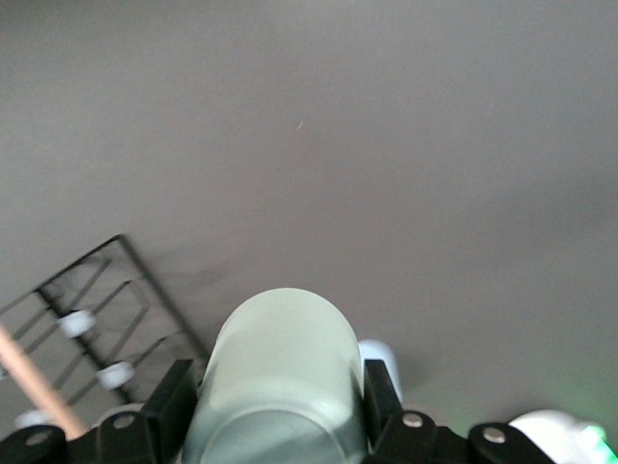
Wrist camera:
Using depth, how far is the pale mint green cup at (279, 387) from the surface at (4, 41)? Answer in meters. -> about 0.538 m
What is the distance between the camera and the pale mint green cup at (279, 387)? Answer in meters. -> about 0.123 m
How far does the surface at (257, 390) sit from the surface at (45, 265)? Answer in meters. -> about 0.513 m
Can you estimate how far the surface at (215, 301) is from the surface at (182, 296)? Answer in meters. -> about 0.043 m
need distance the surface at (430, 323) to the surface at (573, 446)
Answer in meters. -> about 0.255 m
Of the surface at (45, 265) and the surface at (257, 390), is the latter farther from the camera? -> no
